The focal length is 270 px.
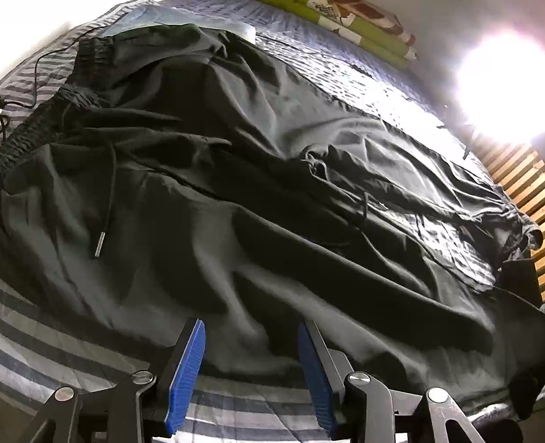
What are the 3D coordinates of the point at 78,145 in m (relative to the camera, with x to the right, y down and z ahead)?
(-0.171, -0.075, 0.192)

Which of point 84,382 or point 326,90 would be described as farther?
point 326,90

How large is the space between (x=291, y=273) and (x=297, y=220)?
55 mm

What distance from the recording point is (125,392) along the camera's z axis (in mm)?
57

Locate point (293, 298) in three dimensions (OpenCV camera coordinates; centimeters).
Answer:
(1.7, 6.0, 20.6)

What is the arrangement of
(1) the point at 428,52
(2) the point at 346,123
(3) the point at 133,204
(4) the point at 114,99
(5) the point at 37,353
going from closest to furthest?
(5) the point at 37,353, (3) the point at 133,204, (4) the point at 114,99, (2) the point at 346,123, (1) the point at 428,52

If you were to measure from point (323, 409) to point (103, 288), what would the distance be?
16.2cm

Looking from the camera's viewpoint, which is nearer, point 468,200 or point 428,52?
point 468,200

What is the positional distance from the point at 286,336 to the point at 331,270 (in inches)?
2.75

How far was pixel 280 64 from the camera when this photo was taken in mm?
392

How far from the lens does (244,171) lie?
0.256 m

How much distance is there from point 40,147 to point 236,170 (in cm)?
19.1

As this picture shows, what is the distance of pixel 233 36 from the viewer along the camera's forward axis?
0.348m

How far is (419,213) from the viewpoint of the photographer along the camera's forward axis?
38.7cm

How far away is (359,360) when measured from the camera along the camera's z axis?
20.0cm

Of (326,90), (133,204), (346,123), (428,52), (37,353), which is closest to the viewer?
(37,353)

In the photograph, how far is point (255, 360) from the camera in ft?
0.579

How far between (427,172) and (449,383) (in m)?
0.388

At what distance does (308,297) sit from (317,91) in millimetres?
388

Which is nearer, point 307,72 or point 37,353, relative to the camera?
point 37,353

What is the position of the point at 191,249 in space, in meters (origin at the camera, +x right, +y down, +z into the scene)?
(-0.059, 0.020, 0.192)

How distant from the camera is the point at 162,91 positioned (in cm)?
27.0

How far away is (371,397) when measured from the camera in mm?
60
